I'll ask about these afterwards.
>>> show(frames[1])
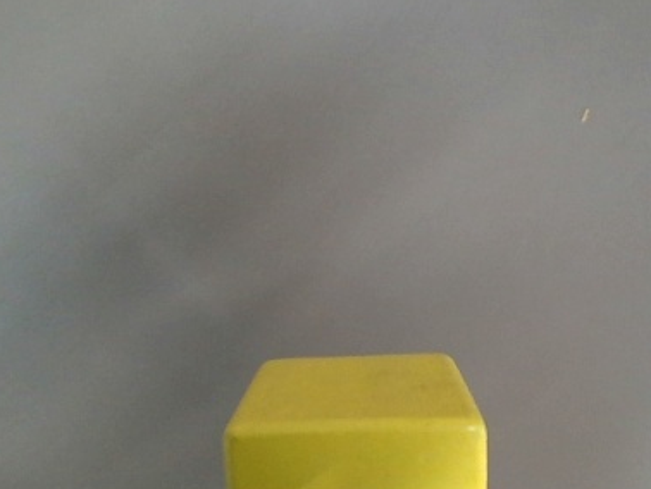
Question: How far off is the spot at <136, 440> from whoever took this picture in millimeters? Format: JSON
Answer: {"result_mm": 424}

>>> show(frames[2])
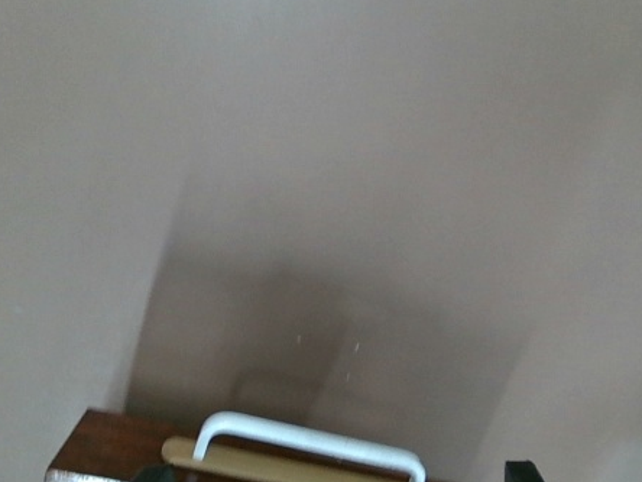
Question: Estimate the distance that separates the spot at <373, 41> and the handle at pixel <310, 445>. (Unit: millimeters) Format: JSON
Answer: {"result_mm": 311}

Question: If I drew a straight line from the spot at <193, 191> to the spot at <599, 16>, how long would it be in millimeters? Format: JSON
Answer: {"result_mm": 368}

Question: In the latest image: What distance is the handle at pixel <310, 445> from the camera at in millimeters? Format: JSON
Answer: {"result_mm": 380}

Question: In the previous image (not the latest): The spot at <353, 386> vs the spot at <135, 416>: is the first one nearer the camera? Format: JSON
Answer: {"result": true}

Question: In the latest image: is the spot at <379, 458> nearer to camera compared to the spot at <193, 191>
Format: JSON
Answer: {"result": true}

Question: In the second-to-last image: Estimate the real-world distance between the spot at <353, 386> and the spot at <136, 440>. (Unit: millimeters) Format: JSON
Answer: {"result_mm": 319}

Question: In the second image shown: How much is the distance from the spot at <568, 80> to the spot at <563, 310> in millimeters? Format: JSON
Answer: {"result_mm": 214}

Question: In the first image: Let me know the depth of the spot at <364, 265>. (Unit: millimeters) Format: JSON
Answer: {"result_mm": 387}

